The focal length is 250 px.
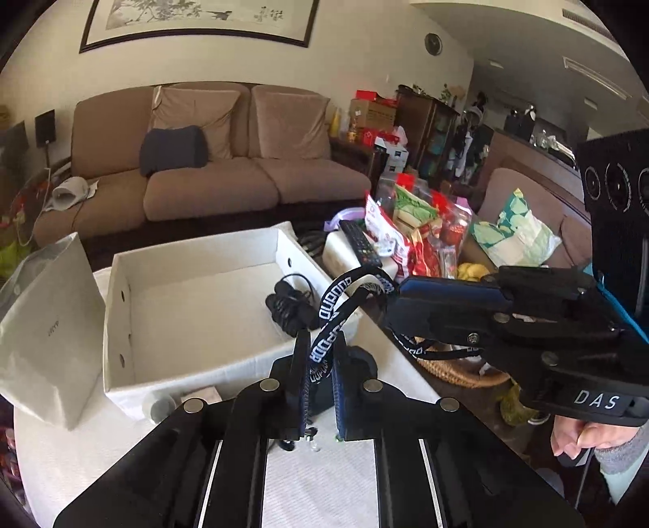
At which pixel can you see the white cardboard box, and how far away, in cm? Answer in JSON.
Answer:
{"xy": [122, 309], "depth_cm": 34.5}

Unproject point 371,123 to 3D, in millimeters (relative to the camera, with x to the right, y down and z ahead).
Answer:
(458, -1288, 1909)

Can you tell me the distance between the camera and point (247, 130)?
4.573 feet

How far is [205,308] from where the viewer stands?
1.526 ft

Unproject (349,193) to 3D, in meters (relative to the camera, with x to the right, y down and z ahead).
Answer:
(0.177, -0.437, 1.405)

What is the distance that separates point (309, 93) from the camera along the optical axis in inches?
58.24

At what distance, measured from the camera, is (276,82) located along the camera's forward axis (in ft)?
4.829

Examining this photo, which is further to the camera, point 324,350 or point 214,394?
point 214,394

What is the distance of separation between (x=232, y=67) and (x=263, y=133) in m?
0.612

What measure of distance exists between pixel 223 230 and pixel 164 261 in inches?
27.02

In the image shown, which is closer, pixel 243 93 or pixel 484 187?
pixel 243 93

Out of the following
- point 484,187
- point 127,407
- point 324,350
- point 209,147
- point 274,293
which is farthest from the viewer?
point 484,187

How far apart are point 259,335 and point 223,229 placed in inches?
31.74

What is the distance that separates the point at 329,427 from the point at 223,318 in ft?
0.924

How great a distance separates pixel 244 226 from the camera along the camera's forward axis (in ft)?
3.824

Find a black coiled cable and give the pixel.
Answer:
(290,307)

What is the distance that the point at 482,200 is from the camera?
1.498 meters

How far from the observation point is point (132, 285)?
431 millimetres

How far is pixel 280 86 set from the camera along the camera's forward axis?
1.394 m
